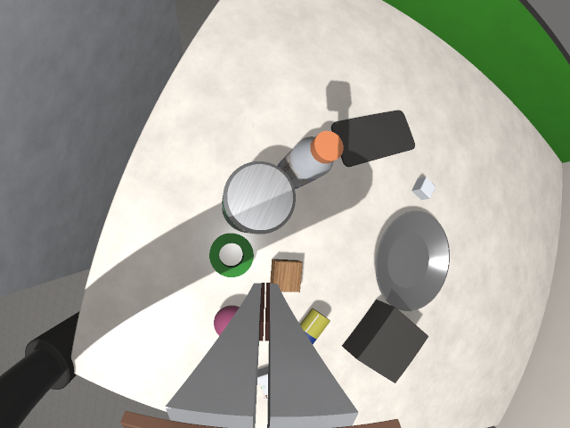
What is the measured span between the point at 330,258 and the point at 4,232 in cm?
60.3

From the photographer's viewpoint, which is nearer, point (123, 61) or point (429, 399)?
point (429, 399)

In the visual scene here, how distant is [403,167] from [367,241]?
14.4 cm

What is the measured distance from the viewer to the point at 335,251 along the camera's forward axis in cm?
41.1

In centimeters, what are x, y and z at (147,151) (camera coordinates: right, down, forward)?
(-19.0, -8.8, 35.5)

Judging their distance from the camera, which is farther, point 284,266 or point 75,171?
point 75,171

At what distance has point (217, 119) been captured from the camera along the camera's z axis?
38.0cm

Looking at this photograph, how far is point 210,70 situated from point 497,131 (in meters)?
0.645

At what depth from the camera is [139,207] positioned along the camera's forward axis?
34.9 centimetres

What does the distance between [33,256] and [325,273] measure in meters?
0.647

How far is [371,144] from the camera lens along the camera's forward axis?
42.7cm

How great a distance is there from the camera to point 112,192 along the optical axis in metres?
0.861

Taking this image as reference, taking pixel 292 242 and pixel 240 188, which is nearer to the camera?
pixel 240 188

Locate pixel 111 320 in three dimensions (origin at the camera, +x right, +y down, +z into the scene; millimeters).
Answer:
(-243, 153, 329)

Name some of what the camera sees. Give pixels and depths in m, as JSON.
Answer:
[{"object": "can", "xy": [258, 198], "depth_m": 0.277}, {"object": "block", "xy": [287, 275], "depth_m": 0.366}, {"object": "bottle", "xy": [312, 158], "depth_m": 0.278}, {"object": "box", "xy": [386, 341], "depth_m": 0.365}, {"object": "plate", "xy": [412, 260], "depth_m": 0.440}, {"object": "phone", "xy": [373, 136], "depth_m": 0.429}]

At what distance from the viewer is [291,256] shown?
15.56 inches

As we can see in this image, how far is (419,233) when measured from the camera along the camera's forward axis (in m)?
0.444

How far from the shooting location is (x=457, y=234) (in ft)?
1.557
